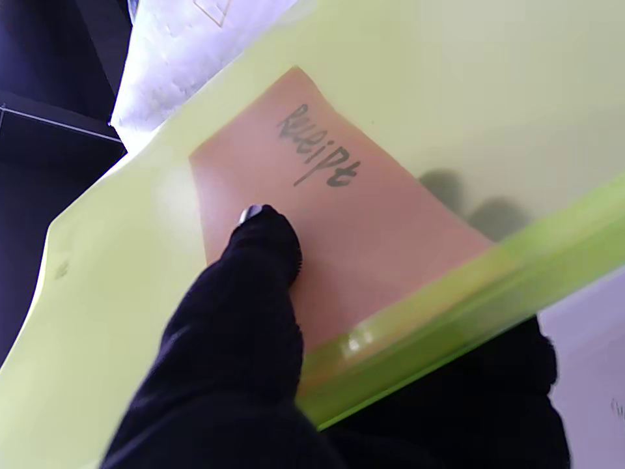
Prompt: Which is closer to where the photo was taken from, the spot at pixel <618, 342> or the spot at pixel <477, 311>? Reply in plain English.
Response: That would be the spot at pixel <477, 311>.

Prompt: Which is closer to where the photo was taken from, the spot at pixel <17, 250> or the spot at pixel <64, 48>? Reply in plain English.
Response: That would be the spot at pixel <17, 250>.

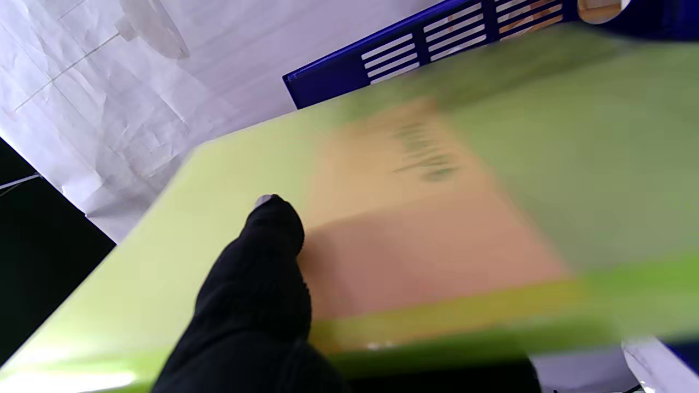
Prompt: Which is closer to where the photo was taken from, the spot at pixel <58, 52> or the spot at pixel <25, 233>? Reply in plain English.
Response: That would be the spot at pixel <58, 52>.

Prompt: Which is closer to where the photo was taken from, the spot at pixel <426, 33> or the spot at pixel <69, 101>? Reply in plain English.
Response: That would be the spot at pixel <426, 33>.

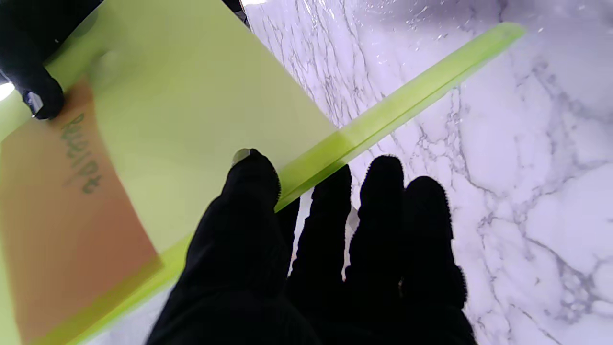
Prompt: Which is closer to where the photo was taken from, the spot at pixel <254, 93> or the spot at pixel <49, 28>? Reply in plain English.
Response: That would be the spot at pixel <254, 93>.

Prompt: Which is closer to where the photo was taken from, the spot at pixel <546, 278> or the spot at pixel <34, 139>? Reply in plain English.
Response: That would be the spot at pixel <34, 139>.

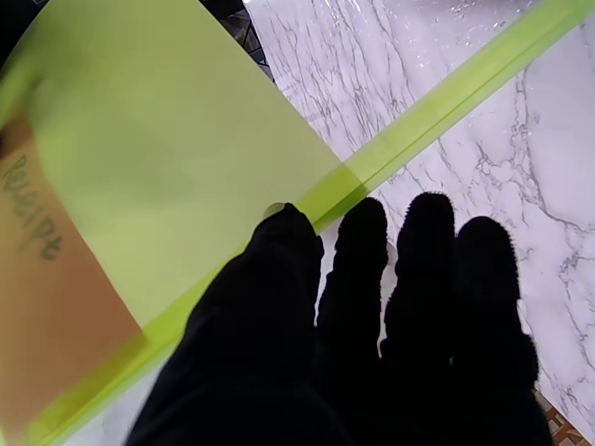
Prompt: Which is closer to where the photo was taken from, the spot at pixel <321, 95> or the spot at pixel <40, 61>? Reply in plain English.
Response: That would be the spot at pixel <40, 61>.

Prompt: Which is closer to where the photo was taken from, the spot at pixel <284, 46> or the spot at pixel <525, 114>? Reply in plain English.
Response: That would be the spot at pixel <525, 114>.

